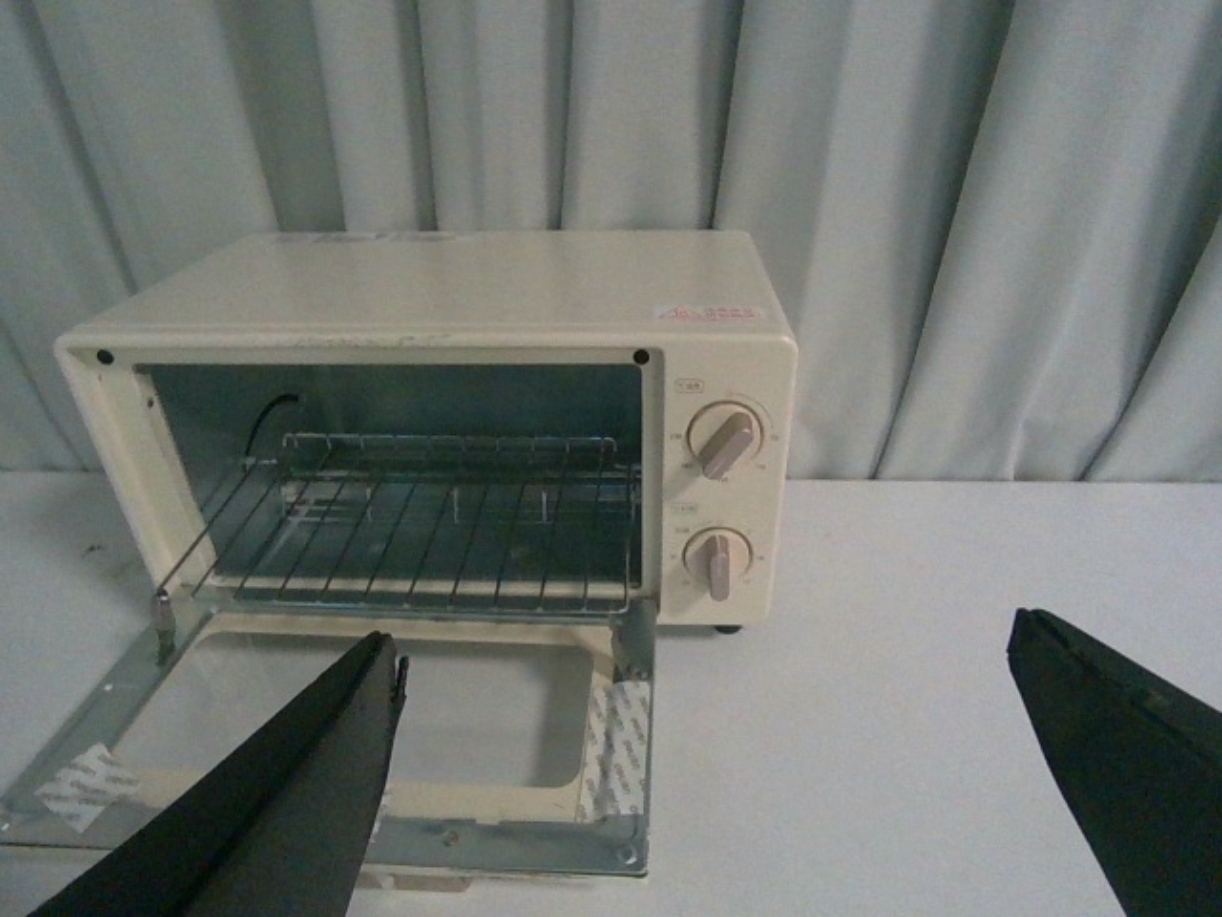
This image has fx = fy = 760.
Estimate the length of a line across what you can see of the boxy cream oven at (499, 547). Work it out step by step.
Physical size ~ 35.9 cm
Endpoints: (128, 519), (771, 569)
Size in pixels = sqrt((771 - 128)**2 + (569 - 519)**2) = 645 px
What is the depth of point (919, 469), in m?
0.636
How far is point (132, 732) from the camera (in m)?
0.412
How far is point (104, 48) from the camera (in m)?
0.459
